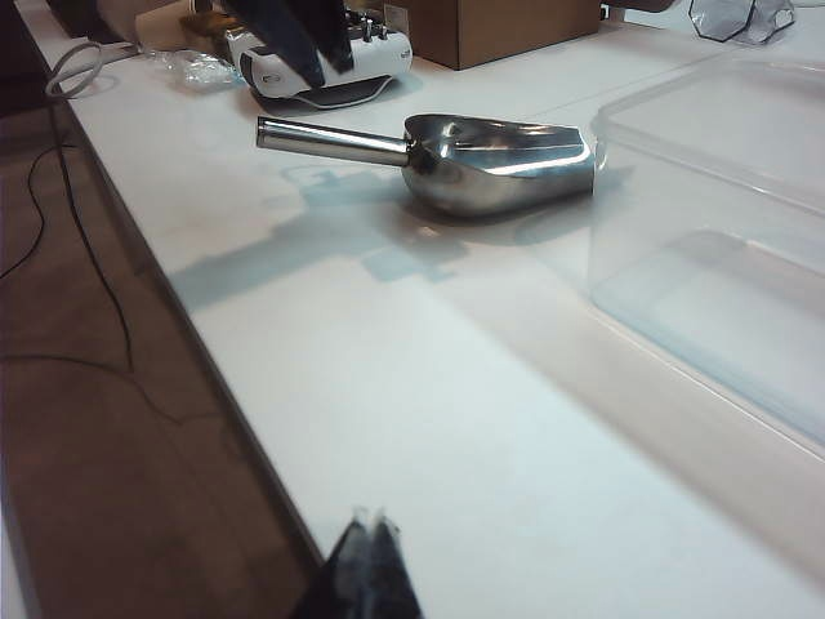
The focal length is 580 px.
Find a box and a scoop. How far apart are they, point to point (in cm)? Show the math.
Box: at (709, 231), depth ≈ 27.1 cm
Scoop: at (471, 167), depth ≈ 38.2 cm
Difference across the image ≈ 11.5 cm
Depth difference = 38.2 - 27.1 = 11.1 cm
Total distance = sqrt(difference across the image^2 + depth difference^2) = sqrt(11.5^2 + 11.1^2) = 16.0 cm
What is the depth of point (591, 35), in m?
0.774
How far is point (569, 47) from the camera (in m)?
0.738
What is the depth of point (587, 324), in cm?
31.8
